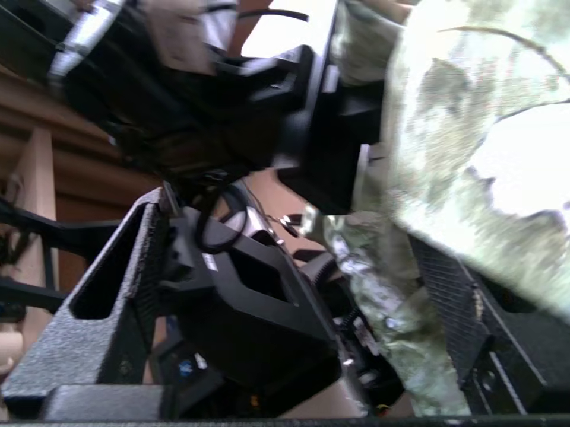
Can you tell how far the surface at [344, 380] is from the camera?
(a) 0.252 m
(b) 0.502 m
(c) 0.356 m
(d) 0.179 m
b
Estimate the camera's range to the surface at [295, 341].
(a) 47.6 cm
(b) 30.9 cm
a
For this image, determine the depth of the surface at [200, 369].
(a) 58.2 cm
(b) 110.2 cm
a
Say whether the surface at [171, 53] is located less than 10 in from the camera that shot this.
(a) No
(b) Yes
b
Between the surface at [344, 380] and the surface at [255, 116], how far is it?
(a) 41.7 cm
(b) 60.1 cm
a
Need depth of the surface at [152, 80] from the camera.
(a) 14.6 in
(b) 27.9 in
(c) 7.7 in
c
